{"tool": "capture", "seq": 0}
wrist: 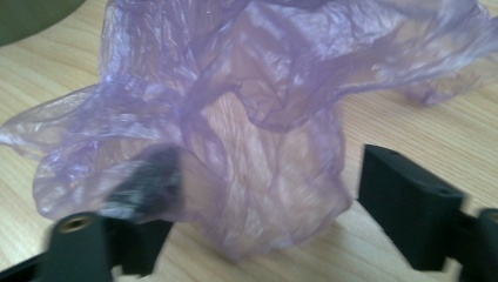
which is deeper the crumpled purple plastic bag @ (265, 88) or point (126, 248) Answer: the crumpled purple plastic bag @ (265, 88)
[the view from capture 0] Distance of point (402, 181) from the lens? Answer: approximately 70 mm
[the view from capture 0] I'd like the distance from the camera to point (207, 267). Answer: approximately 102 mm
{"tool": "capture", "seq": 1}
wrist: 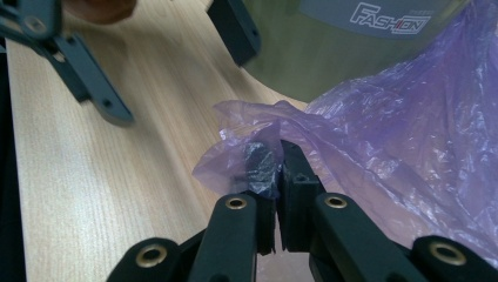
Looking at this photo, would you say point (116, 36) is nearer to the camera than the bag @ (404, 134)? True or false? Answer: false
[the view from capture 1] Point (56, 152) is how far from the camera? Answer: approximately 150 mm
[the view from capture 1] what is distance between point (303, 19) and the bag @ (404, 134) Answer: approximately 113 mm
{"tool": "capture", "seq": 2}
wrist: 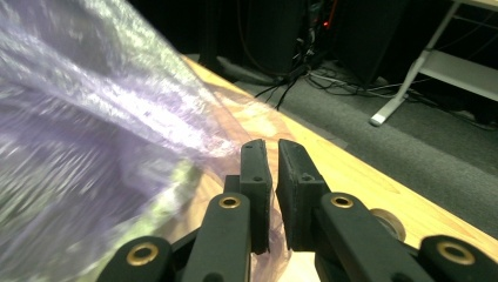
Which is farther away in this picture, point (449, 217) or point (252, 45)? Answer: point (252, 45)
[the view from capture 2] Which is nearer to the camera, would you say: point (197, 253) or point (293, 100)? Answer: point (197, 253)
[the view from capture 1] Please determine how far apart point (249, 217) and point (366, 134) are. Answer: approximately 146 mm
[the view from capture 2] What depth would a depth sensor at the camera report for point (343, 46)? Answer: approximately 1776 mm
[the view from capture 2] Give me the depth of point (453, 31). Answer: approximately 1422 mm
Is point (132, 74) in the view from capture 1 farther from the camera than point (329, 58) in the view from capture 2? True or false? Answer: false
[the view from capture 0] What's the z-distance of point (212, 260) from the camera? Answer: approximately 95 mm
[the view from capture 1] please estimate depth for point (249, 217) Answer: approximately 64 mm
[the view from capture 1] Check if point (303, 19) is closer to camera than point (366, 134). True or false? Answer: true
